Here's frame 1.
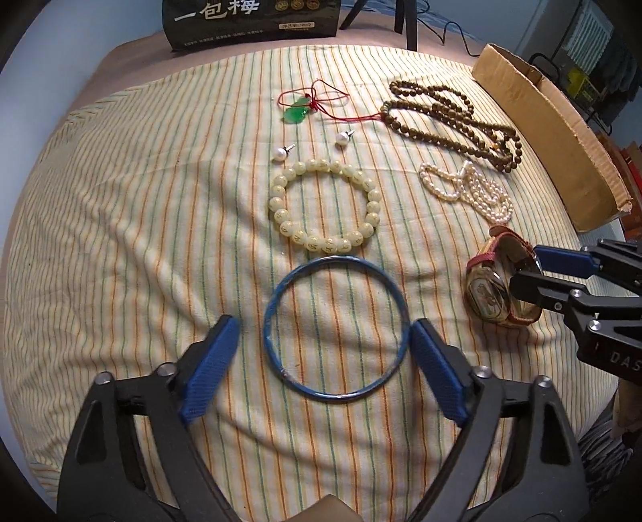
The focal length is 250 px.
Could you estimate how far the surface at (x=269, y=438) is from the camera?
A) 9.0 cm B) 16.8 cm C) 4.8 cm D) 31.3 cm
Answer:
A
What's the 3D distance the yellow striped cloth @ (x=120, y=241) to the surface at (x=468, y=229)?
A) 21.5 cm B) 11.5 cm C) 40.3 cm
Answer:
A
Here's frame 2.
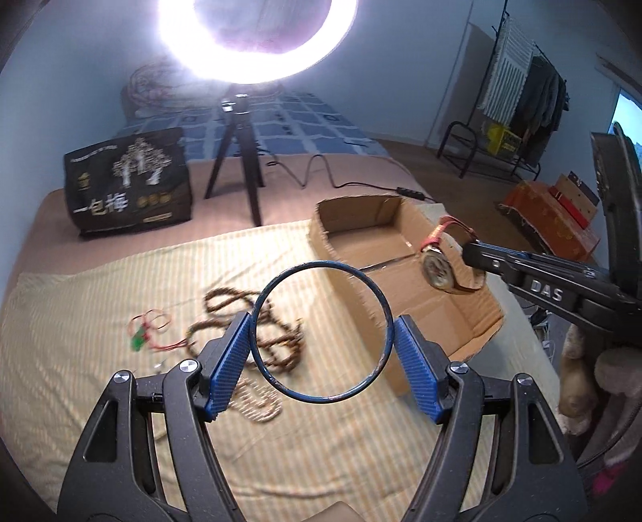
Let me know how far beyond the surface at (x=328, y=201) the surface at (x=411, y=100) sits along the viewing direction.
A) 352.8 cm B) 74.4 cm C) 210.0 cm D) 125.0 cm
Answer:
D
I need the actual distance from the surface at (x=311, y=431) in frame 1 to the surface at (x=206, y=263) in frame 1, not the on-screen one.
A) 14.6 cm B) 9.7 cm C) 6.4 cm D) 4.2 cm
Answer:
B
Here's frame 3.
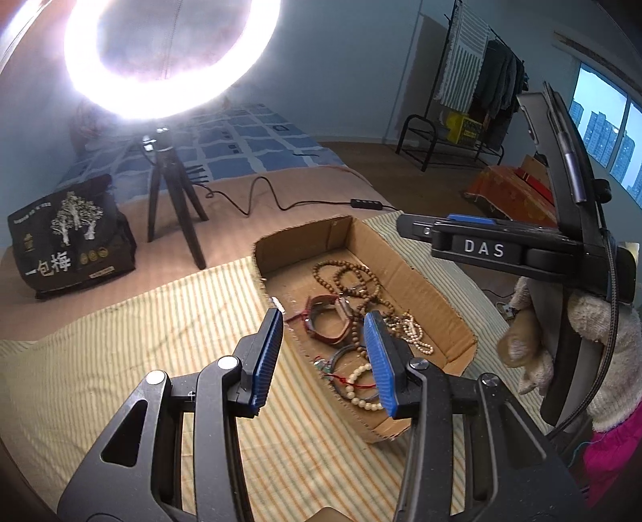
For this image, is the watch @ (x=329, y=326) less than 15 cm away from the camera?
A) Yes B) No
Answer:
B
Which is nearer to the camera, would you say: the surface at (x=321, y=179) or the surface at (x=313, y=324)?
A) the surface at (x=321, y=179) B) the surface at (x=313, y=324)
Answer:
B
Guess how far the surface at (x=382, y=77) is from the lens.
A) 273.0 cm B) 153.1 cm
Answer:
B
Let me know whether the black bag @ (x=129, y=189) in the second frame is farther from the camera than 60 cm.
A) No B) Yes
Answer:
A
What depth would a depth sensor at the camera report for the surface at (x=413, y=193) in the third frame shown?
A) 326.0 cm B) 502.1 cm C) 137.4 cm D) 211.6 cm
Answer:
C
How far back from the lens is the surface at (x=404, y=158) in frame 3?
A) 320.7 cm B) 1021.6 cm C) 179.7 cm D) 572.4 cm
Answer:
C
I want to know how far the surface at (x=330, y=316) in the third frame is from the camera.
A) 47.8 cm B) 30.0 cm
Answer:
B
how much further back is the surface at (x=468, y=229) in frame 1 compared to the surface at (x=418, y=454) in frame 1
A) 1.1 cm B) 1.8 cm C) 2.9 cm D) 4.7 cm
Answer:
D
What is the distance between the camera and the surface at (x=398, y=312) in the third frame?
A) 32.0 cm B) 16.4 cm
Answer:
A
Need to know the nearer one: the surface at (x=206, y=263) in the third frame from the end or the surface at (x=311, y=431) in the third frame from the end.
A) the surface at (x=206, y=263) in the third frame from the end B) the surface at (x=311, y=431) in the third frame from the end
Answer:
B
